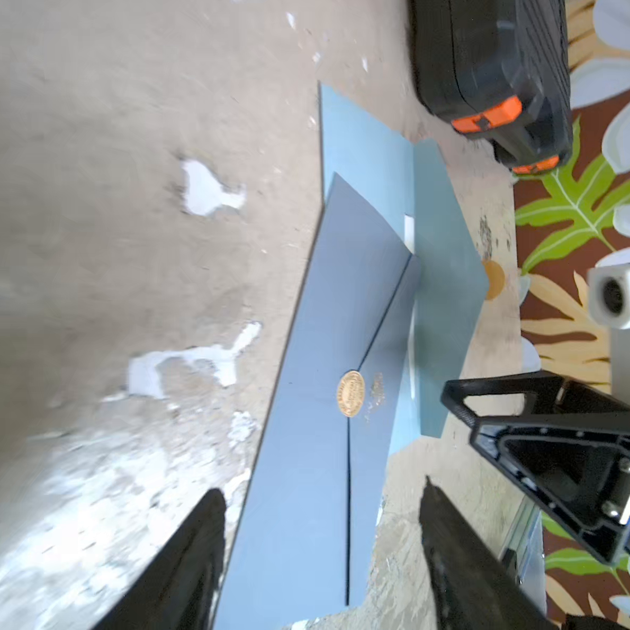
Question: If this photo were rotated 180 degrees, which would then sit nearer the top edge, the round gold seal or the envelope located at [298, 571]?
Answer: The envelope.

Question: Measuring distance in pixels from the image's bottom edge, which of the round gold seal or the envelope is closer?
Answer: The envelope.

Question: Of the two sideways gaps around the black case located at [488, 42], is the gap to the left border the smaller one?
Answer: No.

